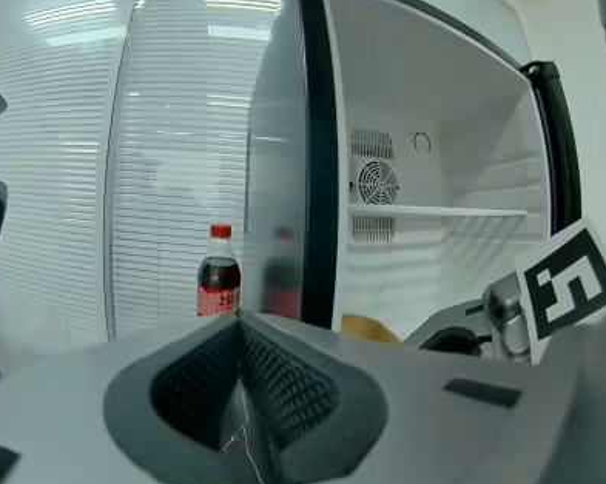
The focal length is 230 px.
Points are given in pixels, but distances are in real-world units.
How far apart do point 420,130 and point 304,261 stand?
44.5 cm

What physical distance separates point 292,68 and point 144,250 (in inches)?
24.99

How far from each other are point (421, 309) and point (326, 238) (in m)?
0.446

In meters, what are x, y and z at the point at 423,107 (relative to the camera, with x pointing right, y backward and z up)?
(0.246, -0.403, 0.244)

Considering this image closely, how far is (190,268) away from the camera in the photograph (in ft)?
2.023

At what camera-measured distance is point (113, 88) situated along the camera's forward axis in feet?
1.439

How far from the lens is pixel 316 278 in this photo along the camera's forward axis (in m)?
0.154

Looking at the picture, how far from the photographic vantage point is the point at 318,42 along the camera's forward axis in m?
0.135

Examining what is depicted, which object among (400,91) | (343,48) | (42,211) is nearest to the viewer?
(343,48)

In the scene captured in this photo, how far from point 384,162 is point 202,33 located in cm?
66.7

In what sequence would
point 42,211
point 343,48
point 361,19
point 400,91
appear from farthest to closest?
point 42,211, point 400,91, point 343,48, point 361,19

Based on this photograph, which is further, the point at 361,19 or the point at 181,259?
the point at 181,259

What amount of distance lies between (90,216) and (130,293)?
0.265 m

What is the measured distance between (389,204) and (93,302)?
0.831m

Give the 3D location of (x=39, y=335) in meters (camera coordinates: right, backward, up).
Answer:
(-0.860, -0.477, -0.390)

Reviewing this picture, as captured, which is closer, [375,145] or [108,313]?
[375,145]

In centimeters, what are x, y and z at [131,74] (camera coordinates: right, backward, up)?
(-48.6, -45.1, 49.3)

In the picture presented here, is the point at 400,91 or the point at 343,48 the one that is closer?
the point at 343,48

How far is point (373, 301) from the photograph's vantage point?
0.462 meters

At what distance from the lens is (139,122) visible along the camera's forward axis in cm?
49.6

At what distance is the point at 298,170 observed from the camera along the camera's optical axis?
0.157 m

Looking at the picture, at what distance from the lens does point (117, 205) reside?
1.713ft

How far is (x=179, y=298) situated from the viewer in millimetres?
620
